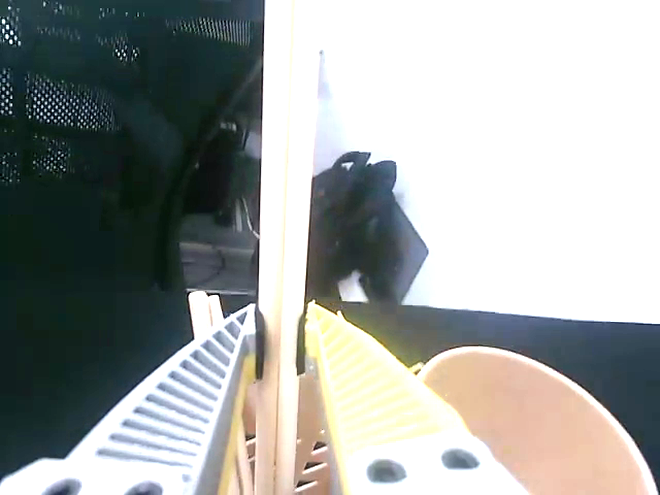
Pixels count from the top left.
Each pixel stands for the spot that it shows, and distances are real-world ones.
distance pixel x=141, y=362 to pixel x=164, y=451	29 centimetres
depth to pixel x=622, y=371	51 centimetres
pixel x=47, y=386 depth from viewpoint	31 centimetres
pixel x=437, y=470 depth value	7 centimetres
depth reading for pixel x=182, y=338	38 centimetres
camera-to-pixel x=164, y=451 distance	8 centimetres
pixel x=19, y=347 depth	33 centimetres
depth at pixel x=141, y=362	35 centimetres
